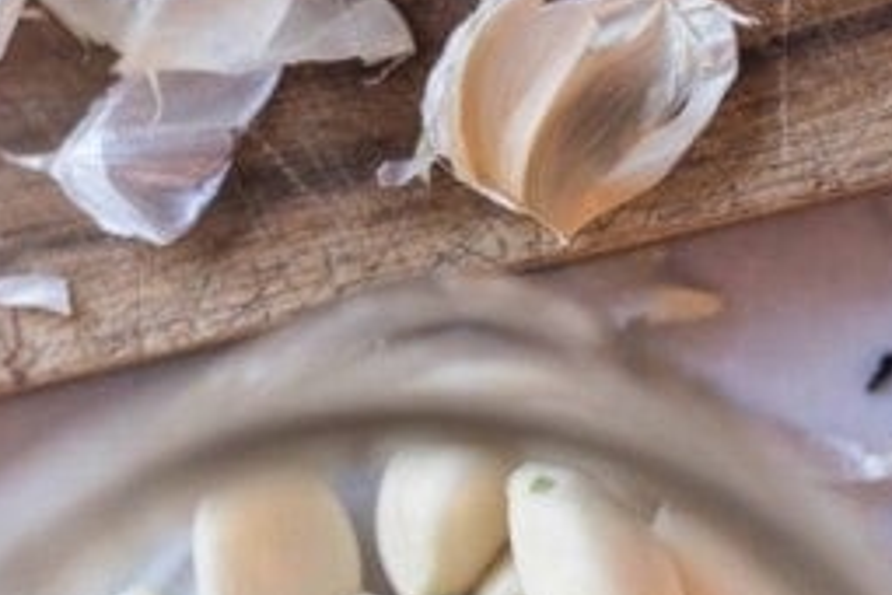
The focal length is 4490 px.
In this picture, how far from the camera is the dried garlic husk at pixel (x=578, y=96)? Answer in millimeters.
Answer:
462 mm.
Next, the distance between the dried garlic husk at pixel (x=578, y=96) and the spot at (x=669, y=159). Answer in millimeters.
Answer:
12 mm.
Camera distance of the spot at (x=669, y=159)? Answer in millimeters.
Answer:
464 mm.
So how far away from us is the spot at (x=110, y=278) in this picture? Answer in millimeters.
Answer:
465 mm.
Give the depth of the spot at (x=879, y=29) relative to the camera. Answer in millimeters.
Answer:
468 mm.
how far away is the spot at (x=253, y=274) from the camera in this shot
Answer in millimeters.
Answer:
465 mm.
